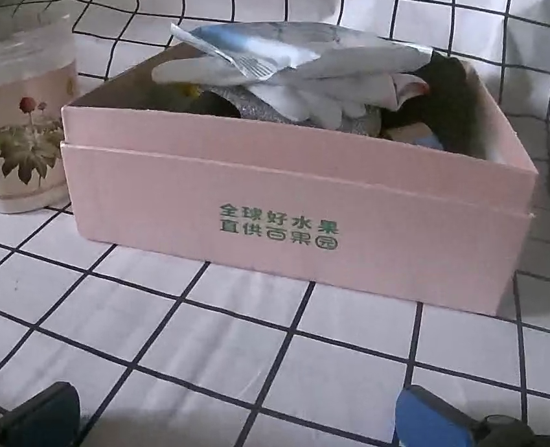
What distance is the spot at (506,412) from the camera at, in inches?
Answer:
The spot at (506,412) sits about 5.9 in away.
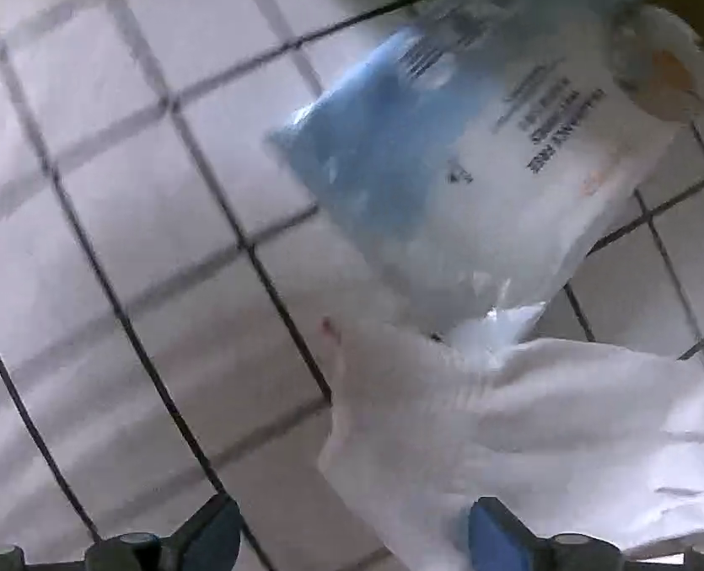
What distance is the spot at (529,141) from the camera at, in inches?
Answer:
The spot at (529,141) sits about 7.7 in away.
